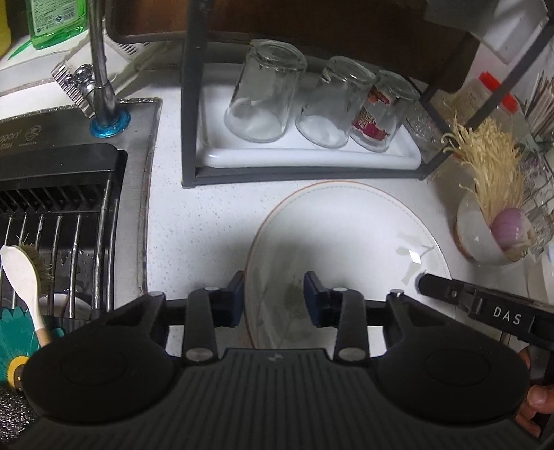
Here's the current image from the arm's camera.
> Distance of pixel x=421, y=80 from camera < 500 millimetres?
Yes
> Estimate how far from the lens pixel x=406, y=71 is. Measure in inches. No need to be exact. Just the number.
9
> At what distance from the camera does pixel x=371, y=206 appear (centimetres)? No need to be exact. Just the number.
21
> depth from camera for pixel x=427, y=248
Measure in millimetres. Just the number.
200
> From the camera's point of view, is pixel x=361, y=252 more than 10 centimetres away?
Yes
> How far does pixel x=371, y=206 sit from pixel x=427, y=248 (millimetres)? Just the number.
65
